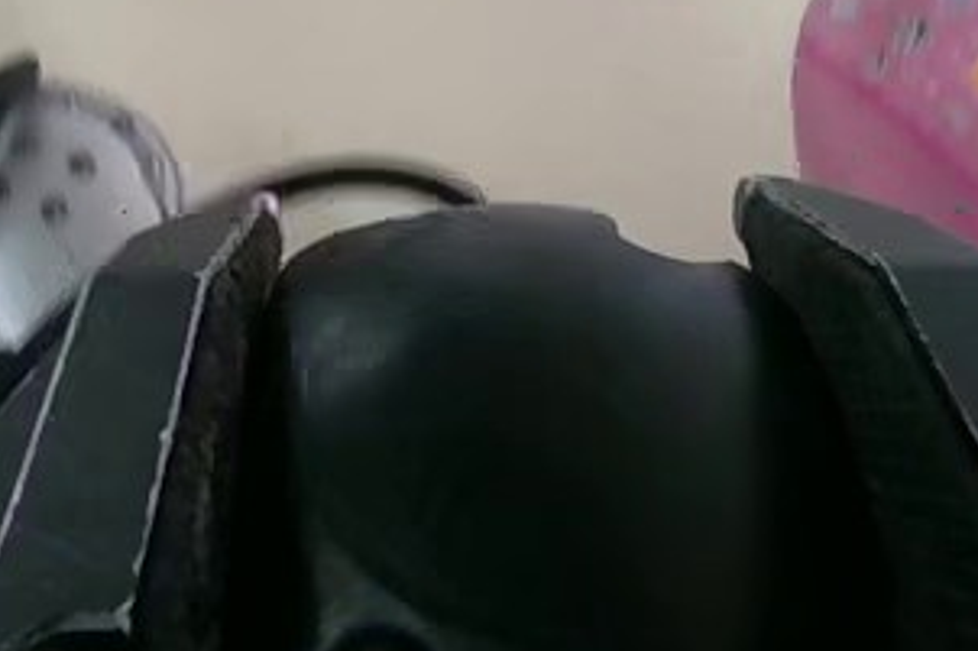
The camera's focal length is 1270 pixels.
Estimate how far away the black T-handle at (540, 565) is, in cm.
7.2
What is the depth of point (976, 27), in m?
0.275
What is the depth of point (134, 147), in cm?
26.8
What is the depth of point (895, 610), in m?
0.068
